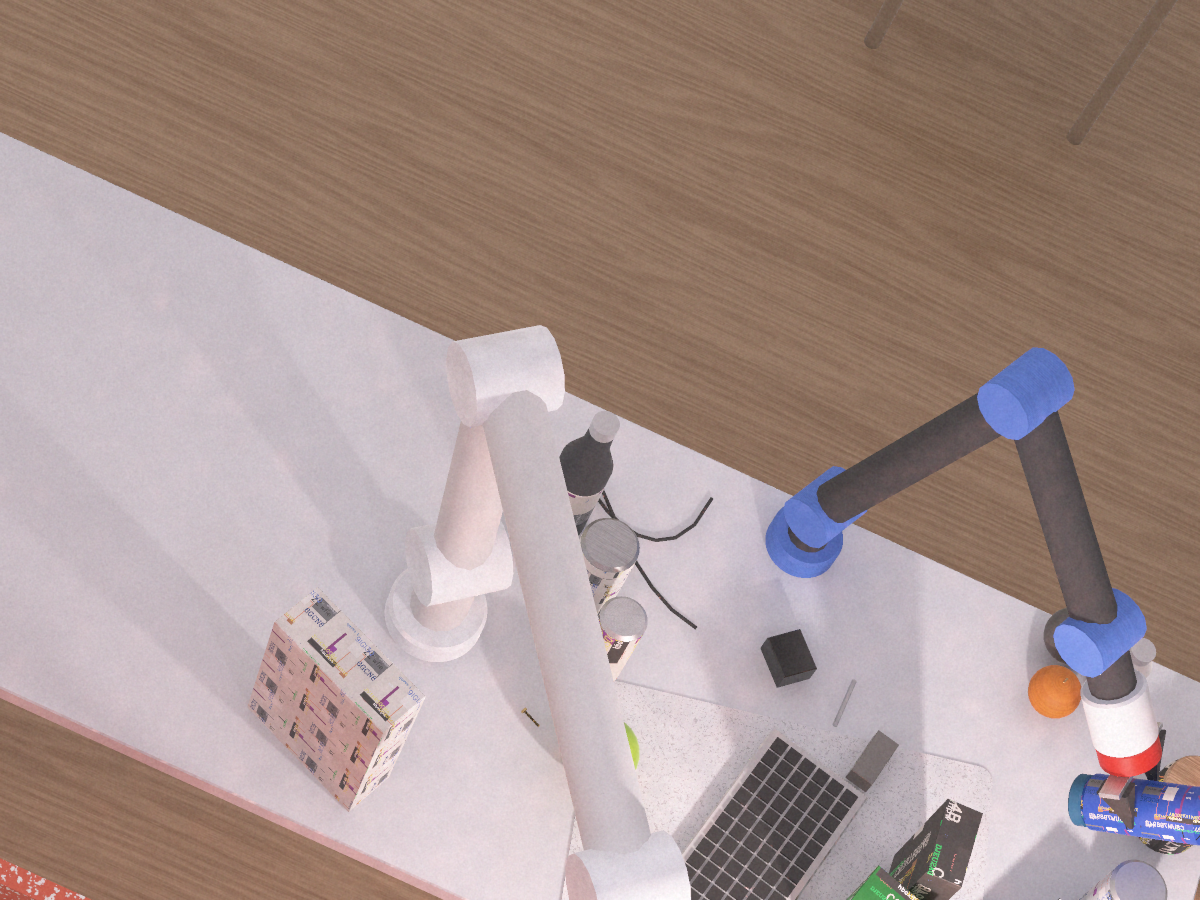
Along the camera's viewing axis, the box seen at (334, 699) is 2.86 m out.
The distance between the camera and the bottle seen at (589, 465) comes out to 3.09 m.
Of the surface at (1086, 478) and the surface at (578, 443), the one in front from the camera's view is the surface at (578, 443).
In terms of distance to the camera, between the surface at (567, 539) and the surface at (766, 464) the larger belongs to the surface at (766, 464).
Taking depth into account, the bottle seen at (589, 465) and the surface at (578, 443) are 0.03 m apart.
The surface at (485, 548) lies at roughly 2.95 m from the camera.
The vector from the box seen at (334, 699) to the surface at (485, 548) has a length of 0.23 m.
Relative to the camera, the surface at (270, 379) sits at a depth of 3.24 m.
